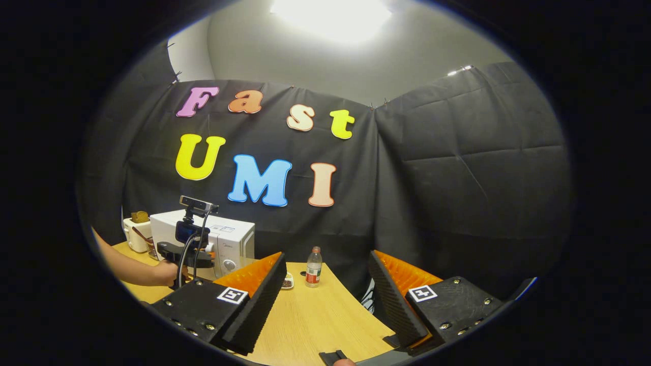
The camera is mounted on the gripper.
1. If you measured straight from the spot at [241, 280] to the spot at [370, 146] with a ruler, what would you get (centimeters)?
approx 107.5 centimeters
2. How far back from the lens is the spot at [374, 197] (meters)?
Approximately 0.993 meters.
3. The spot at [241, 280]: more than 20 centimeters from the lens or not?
no
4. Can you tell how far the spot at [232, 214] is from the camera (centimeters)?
Maybe 81.1 centimeters.
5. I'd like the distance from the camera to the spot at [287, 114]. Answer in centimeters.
94.0 centimeters or so.
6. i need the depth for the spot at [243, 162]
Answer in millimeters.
Maybe 845 millimeters.
